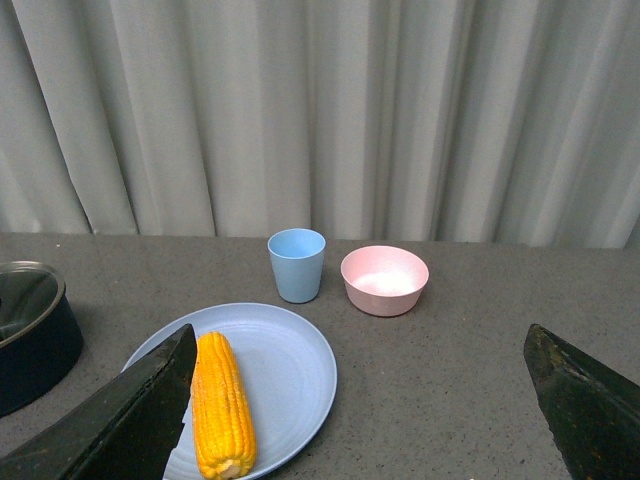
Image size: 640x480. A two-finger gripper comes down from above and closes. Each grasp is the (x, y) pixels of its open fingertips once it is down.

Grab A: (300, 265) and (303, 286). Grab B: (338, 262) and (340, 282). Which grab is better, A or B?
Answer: A

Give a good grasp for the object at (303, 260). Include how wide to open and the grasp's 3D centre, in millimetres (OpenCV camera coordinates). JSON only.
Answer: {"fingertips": [[264, 273], [330, 269]], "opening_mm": 88, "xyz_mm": [-30, 35, 531]}

